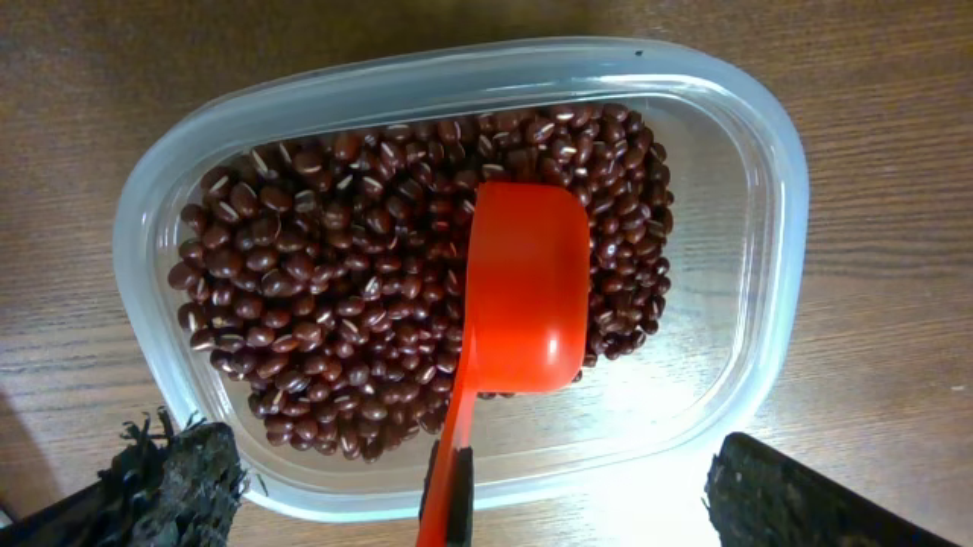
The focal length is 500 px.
Which way, right or left, would the orange scoop located at [525, 281] travel in the picture if someone kicked it straight away from the red-brown beans located at [321, 259]? right
If only the left half of the picture were blacked out, would the red-brown beans located at [321, 259] be mostly blacked out too? yes
